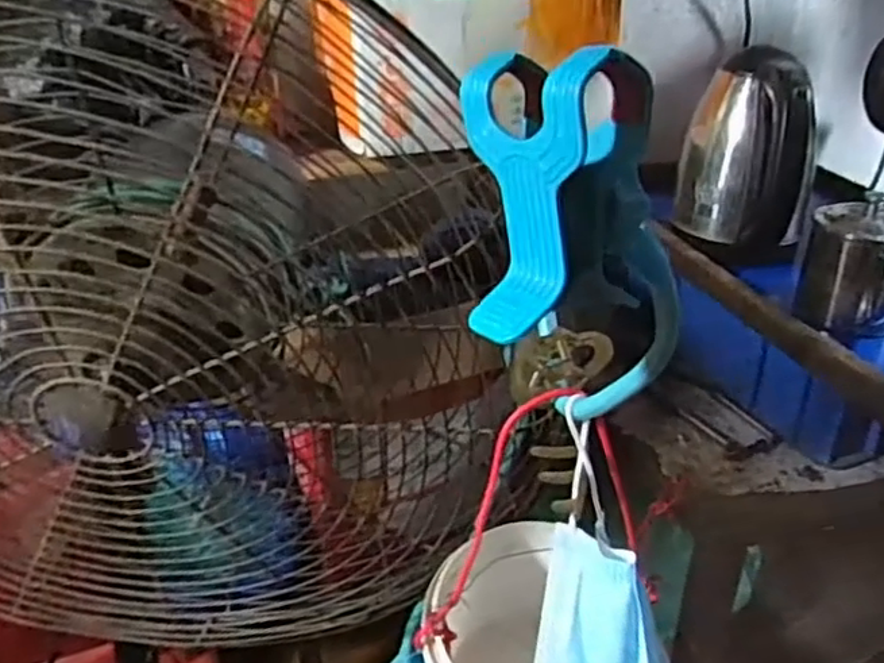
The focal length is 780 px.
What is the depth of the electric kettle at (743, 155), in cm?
84.2
